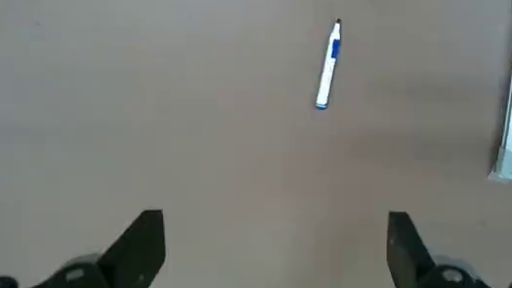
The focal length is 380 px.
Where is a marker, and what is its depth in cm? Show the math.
Location: (327, 65)
Edge pixels: (320, 109), (339, 19)
Span in the image = √((339 - 320)² + (109 - 19)²) = 92 px
Real span ≈ 13.8 cm
Distance from the camera = focal length × real span / span in the image = 380 × 13.8 / 92 = 57.0 cm
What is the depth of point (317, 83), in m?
0.58
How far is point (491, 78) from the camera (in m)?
0.57
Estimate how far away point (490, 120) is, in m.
0.57
